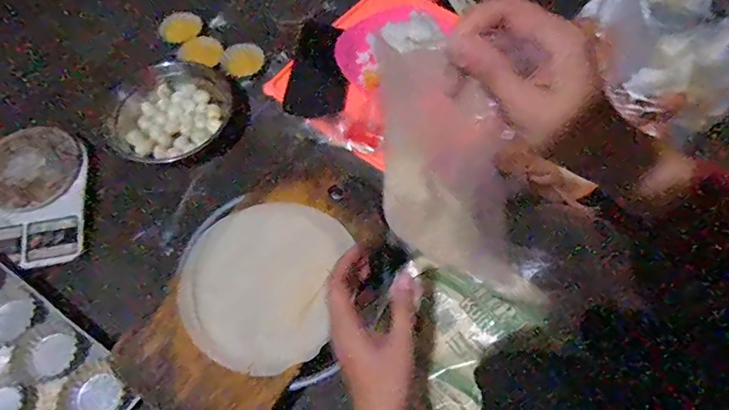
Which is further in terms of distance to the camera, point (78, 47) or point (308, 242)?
point (78, 47)

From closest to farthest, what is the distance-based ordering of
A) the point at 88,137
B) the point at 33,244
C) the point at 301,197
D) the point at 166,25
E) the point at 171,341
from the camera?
the point at 171,341, the point at 301,197, the point at 33,244, the point at 88,137, the point at 166,25

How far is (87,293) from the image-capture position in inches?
23.15

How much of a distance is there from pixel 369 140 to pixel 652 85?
1.270 feet

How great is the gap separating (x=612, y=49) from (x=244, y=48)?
563 millimetres

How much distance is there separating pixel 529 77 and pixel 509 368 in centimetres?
28.4

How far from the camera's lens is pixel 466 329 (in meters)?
0.469

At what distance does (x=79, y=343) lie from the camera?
567 millimetres

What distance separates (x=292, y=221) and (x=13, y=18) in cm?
56.3

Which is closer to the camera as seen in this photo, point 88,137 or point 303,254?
point 303,254

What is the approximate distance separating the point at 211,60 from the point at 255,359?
1.710 ft

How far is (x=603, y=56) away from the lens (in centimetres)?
63.2

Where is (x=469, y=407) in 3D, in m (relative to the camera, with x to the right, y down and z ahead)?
(0.102, 0.197, 0.447)

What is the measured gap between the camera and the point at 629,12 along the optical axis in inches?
23.25

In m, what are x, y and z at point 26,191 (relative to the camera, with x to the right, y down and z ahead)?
(-0.470, -0.019, 0.640)

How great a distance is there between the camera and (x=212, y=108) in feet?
2.404

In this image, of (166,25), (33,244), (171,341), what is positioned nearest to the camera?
(171,341)

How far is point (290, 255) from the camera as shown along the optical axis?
1.723 ft

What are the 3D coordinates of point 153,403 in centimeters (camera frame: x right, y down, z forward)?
(-21.5, 20.2, 46.7)

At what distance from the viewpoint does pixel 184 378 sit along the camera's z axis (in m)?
0.467

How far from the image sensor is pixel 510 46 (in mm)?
260

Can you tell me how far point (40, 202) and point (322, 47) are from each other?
45.7cm

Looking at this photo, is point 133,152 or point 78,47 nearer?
point 133,152
